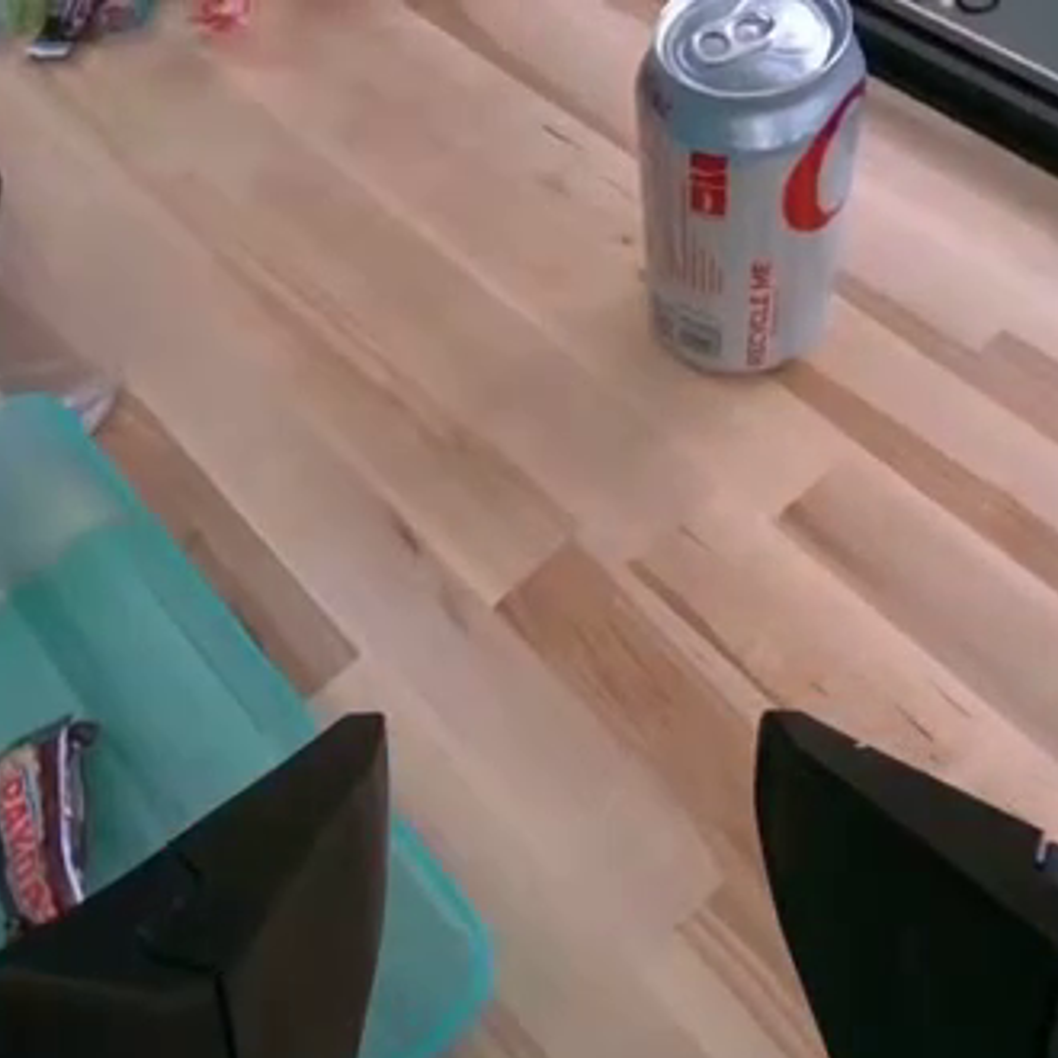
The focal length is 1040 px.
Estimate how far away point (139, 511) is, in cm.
40.7
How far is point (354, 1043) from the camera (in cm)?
9.1
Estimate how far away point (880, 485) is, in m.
0.359
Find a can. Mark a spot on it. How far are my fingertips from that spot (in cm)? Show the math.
Where the fingertips would meet: at (590, 754), depth ~ 10.9 cm
Can: at (758, 65), depth ~ 28.2 cm
Forward = object depth - fingertip depth = 28.2 - 10.9 = 17.3 cm
Right of the fingertips ~ 6.3 cm
Down from the fingertips ~ -15.8 cm
Total distance = sqrt(forward**2 + right**2 + down**2) = sqrt(17.3**2 + 6.3**2 + (-15.8)**2) = 24.3 cm
